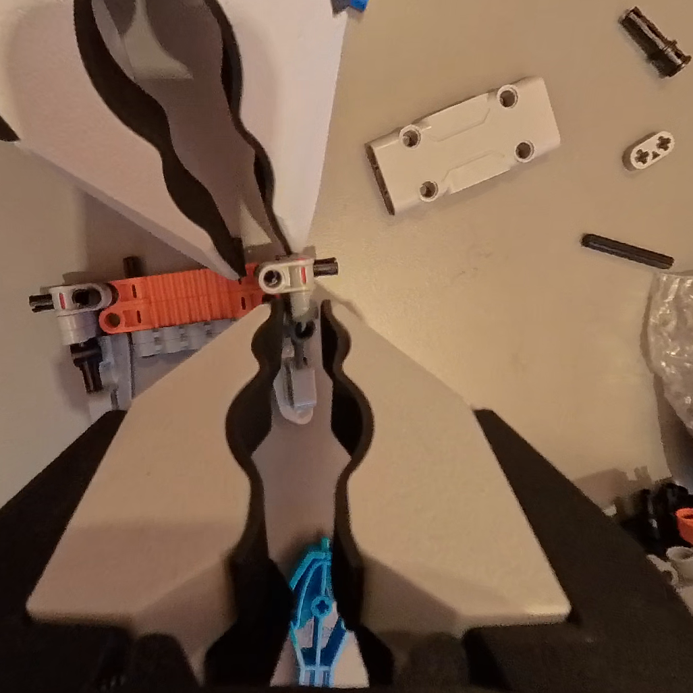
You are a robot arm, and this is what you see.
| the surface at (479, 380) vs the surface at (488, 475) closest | surface at (488, 475) |
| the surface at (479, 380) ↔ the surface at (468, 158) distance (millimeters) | 73 |
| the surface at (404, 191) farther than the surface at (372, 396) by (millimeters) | 73 |
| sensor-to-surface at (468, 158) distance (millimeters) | 173 |
